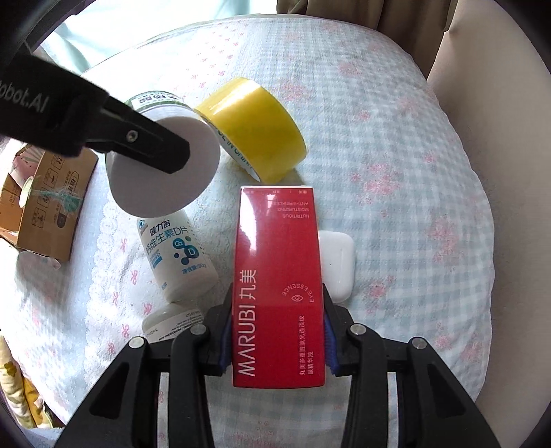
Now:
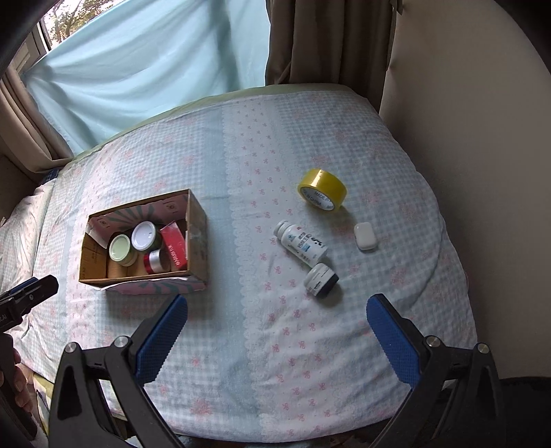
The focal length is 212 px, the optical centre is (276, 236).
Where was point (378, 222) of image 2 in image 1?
[376, 241]
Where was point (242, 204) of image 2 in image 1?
hidden
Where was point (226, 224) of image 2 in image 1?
[106, 178]
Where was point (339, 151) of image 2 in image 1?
[337, 85]
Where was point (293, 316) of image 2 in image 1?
hidden
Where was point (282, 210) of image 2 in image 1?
hidden
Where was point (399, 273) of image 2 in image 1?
hidden
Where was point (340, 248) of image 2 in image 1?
hidden
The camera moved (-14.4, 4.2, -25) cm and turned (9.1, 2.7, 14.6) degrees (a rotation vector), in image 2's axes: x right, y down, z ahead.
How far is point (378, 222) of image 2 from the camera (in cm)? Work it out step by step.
Same point in image 1: (376, 241)
Lens distortion: too large to triangulate
Depth ≈ 43.3 cm
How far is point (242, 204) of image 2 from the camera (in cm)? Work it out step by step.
Same point in image 1: hidden, so can't triangulate
Depth ≈ 47.3 cm
